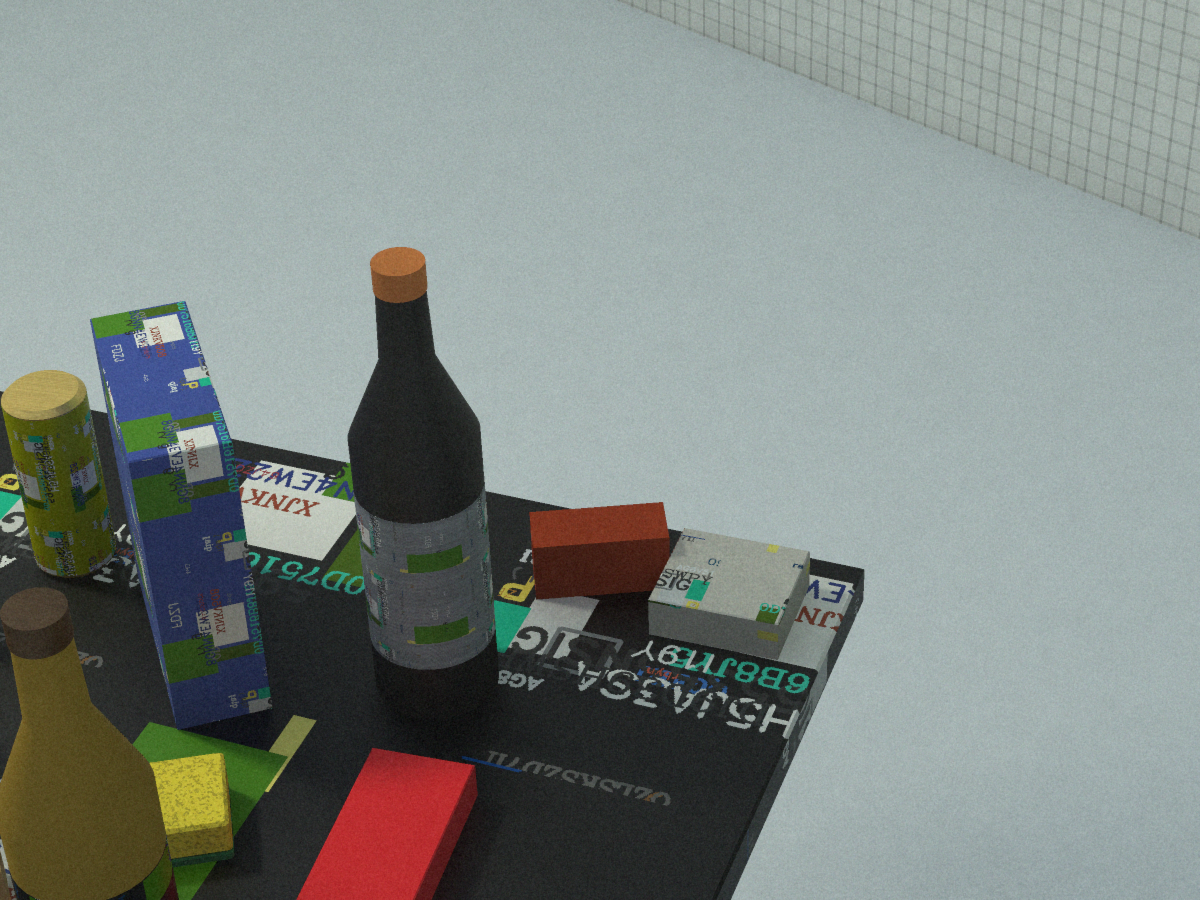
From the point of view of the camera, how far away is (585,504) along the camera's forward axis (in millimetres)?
3123

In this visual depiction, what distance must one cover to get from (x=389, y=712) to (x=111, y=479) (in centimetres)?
32.0

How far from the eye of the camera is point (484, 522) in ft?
4.606

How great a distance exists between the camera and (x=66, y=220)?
374.5 centimetres

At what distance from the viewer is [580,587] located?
1541 mm

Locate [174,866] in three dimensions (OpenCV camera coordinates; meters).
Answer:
(-0.240, 0.235, 1.363)

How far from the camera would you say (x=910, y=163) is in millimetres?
3803

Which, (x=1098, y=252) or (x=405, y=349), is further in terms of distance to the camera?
(x=1098, y=252)

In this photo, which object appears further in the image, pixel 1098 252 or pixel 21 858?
pixel 1098 252

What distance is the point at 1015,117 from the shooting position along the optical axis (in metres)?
3.747

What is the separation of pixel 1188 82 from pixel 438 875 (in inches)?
96.64

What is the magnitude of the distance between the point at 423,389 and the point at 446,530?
0.291 feet

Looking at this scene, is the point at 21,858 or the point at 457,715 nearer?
the point at 21,858

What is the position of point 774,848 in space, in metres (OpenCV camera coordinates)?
(0.189, 0.432, 2.620)

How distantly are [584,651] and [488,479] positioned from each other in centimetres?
167.8

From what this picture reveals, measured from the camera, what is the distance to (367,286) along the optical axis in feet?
11.690

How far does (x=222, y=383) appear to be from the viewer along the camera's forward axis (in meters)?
3.372

